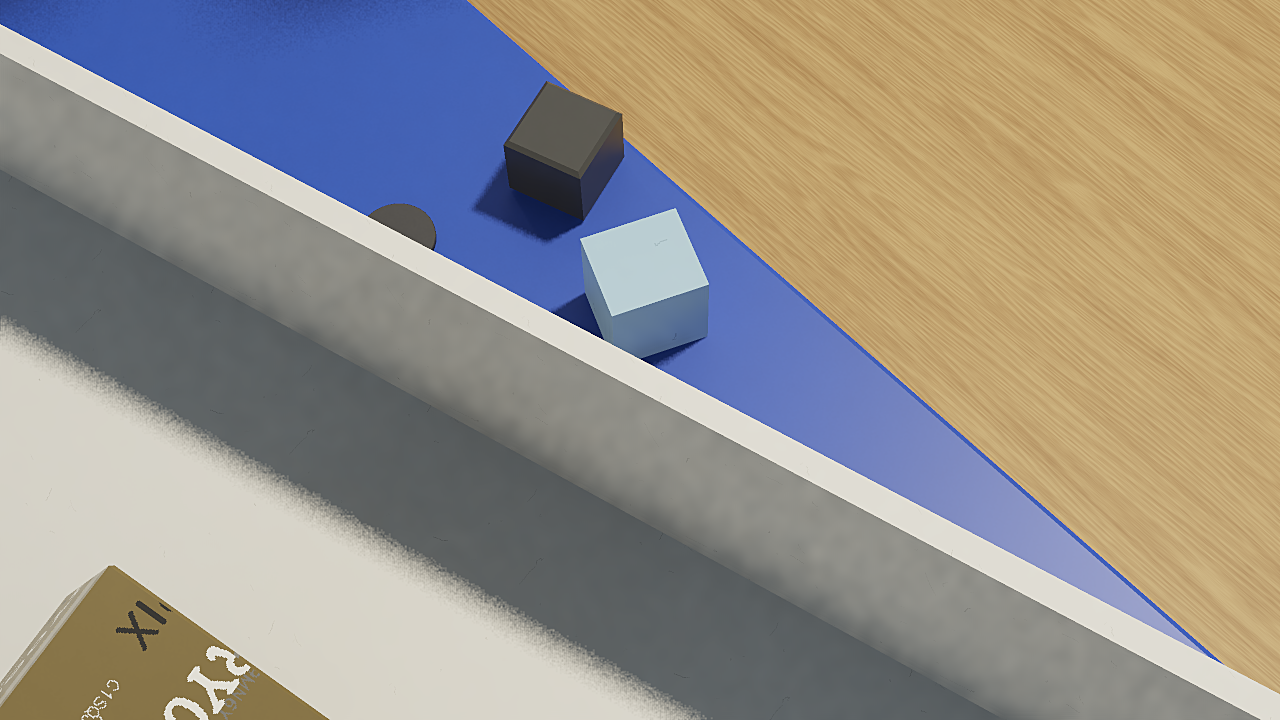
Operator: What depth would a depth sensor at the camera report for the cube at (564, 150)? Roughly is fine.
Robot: 488 millimetres.
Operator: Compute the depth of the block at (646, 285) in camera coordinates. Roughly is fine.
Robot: 465 millimetres.
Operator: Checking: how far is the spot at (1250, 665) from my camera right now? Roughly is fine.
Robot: 1416 millimetres.
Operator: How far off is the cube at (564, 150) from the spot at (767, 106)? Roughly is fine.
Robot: 1184 millimetres.
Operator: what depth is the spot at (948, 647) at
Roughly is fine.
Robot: 419 millimetres.
